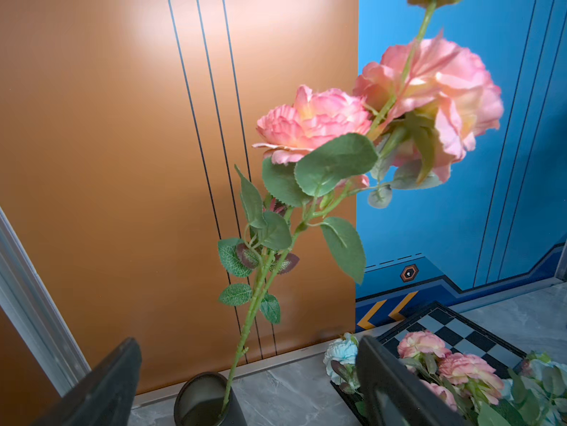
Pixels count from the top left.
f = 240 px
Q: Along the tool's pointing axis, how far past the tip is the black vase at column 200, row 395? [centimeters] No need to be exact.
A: 11 cm
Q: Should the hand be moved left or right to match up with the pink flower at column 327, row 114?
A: right
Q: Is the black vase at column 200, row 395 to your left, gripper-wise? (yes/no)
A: yes
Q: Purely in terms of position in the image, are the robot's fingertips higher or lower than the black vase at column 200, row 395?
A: higher
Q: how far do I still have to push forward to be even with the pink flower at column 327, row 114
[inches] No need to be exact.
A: 3 in
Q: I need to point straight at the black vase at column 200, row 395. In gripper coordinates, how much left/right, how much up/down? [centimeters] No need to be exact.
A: left 6 cm / down 23 cm
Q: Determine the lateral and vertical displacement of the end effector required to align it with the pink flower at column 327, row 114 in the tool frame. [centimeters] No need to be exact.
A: right 4 cm / up 7 cm
